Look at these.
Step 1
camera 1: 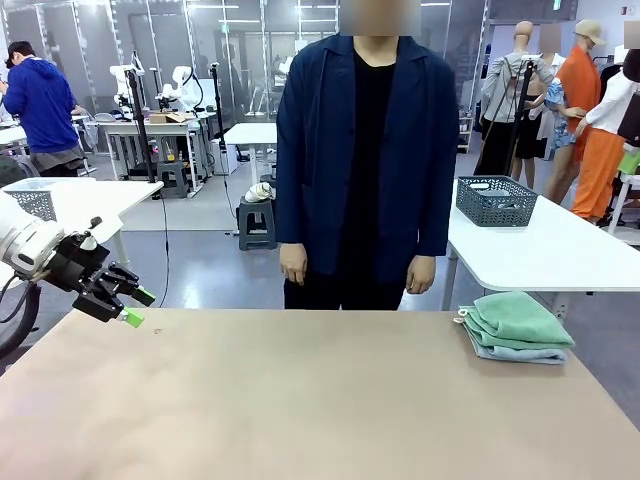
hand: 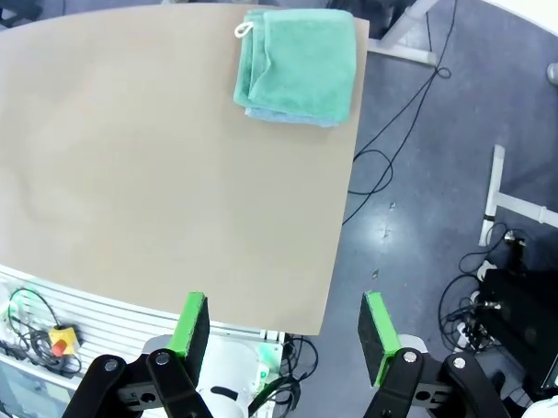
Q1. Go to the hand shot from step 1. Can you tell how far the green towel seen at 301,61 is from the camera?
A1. 19.0 in.

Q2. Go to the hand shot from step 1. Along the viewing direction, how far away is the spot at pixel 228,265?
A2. 23.8 in.

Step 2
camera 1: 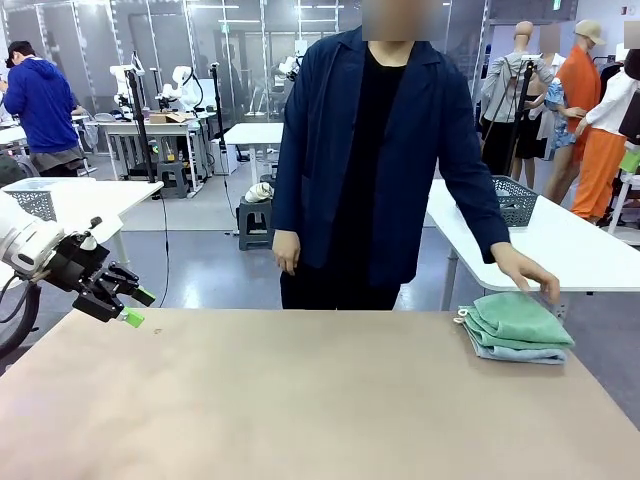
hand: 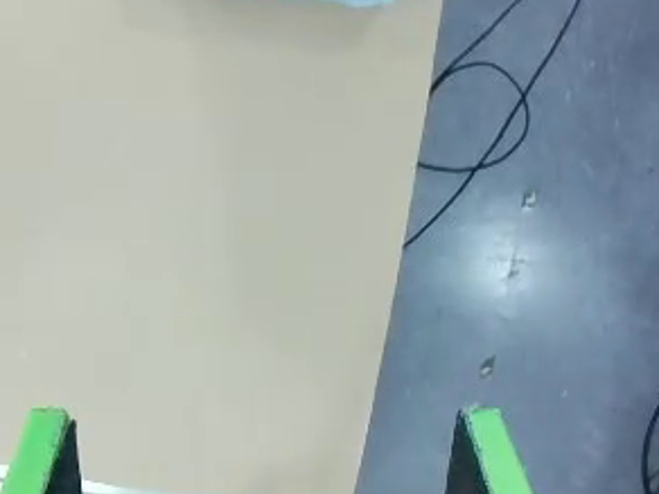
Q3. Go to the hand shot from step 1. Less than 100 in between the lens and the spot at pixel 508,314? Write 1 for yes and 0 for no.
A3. 1

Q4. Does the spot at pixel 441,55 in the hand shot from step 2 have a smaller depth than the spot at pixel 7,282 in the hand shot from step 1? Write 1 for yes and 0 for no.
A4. 0

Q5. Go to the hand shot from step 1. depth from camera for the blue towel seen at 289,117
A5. 20.4 in.

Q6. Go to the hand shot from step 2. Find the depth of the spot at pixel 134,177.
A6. 22.5 in.

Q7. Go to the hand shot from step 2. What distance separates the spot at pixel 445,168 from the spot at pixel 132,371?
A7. 38.6 in.

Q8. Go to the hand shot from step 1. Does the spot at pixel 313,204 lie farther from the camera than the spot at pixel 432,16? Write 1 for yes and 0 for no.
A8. 0

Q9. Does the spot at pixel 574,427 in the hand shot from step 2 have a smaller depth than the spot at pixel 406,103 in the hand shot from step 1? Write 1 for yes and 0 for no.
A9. 0

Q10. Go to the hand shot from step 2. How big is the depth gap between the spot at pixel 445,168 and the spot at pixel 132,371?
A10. 34.6 in.

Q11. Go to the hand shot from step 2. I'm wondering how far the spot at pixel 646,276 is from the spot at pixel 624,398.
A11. 10.2 in.

